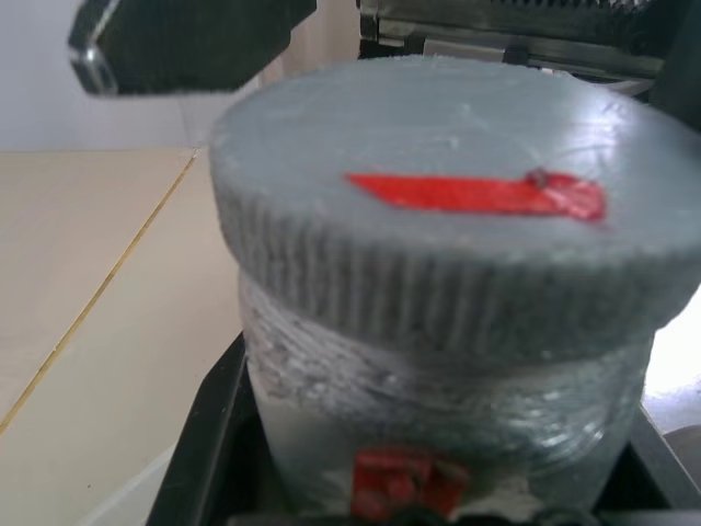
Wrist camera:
Which is the more distant of the spot at pixel [237, 246] and the spot at pixel [169, 205]?
the spot at pixel [169, 205]

For the log: distance between the spot at pixel [169, 205] and the spot at pixel [602, 192]?
51.1 centimetres

The spot at pixel [221, 433] is how far from the camera?
6.2 centimetres

Work out how far the spot at pixel [470, 376] is from the camera's viewpoint.
5.1 centimetres

Taking 2 centimetres as the threshold, is the spot at pixel [539, 249] beyond it from the camera?
yep

If you measured straight from the spot at pixel [431, 212] to the spot at pixel [470, 376] with a ruler, what would you get?
2.0 centimetres

What's the depth of the spot at pixel [602, 192] in this frame?
4.9 centimetres

